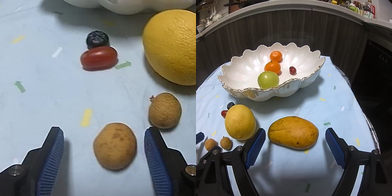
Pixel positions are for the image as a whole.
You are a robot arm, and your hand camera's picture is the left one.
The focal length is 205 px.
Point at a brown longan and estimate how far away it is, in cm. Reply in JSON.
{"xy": [114, 146], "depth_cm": 10.5}
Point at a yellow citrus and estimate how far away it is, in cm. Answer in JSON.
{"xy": [182, 47], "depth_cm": 11.9}
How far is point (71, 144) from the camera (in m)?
0.13
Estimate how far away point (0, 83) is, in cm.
16.9
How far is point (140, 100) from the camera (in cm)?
14.6
